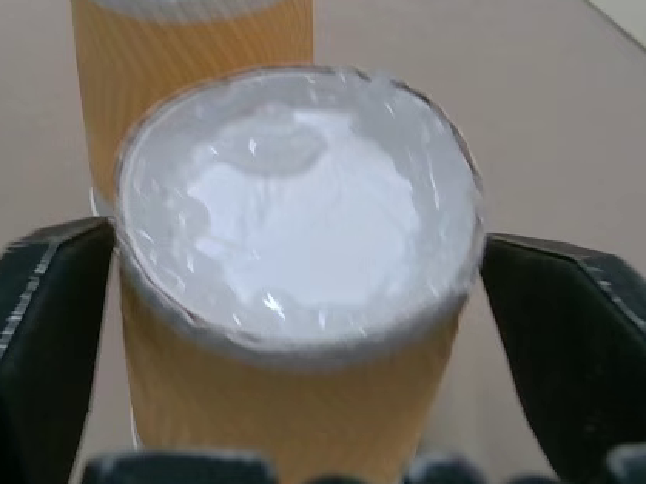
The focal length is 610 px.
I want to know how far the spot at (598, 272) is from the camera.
7.8 cm
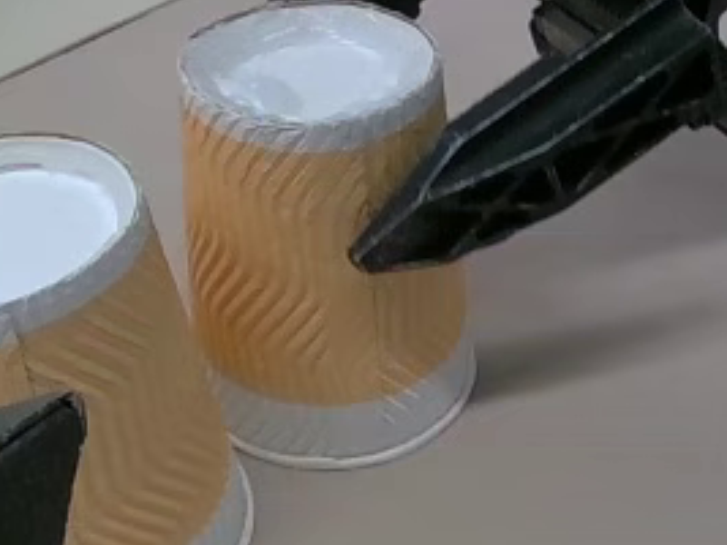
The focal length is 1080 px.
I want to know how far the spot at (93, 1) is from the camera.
43.6 cm
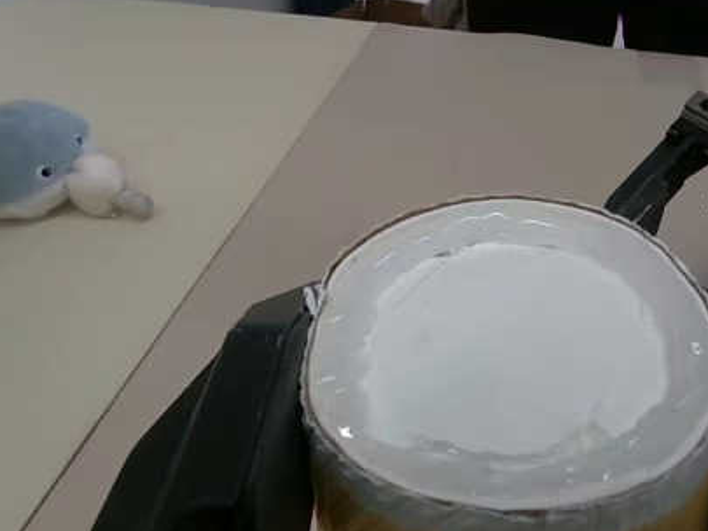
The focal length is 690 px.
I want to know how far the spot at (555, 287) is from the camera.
8.0 cm
